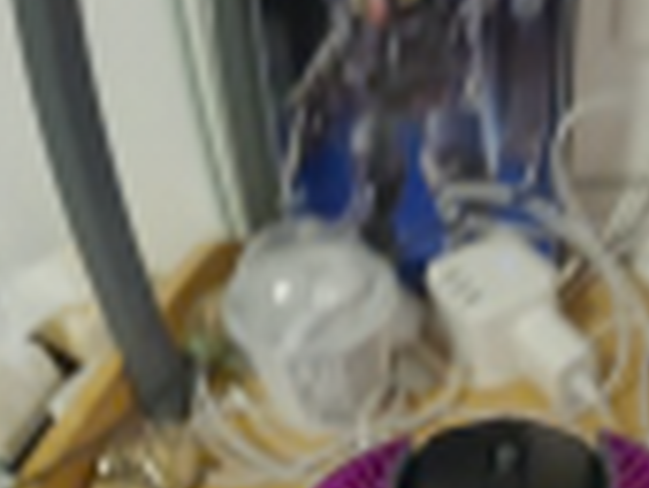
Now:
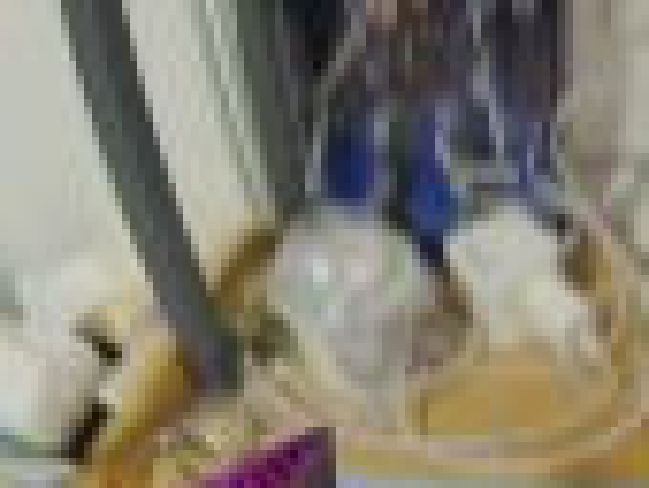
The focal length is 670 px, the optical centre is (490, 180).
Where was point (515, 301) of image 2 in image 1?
[503, 336]
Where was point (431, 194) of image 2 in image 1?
[414, 212]
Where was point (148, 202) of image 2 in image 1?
[95, 210]
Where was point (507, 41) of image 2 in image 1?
[506, 45]
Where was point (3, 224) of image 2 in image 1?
out of view
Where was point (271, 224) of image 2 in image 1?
[239, 237]
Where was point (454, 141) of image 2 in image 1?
[442, 154]
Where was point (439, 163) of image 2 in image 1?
[424, 179]
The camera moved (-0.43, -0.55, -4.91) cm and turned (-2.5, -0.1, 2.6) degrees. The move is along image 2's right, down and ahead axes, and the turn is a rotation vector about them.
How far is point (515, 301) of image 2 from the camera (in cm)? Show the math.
Same point in image 1: (503, 336)
Lens distortion: small
Without the rotation = (503, 336) rotated by (2.5, 0.1, -2.6) degrees = (510, 305)
Shift in x = 510 - 515 = -5 px, too small to triangulate
Depth by eye ≈ 43.0 cm
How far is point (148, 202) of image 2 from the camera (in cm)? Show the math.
Same point in image 1: (95, 210)
Lens distortion: too large to triangulate
Depth by eye ≈ 32.9 cm
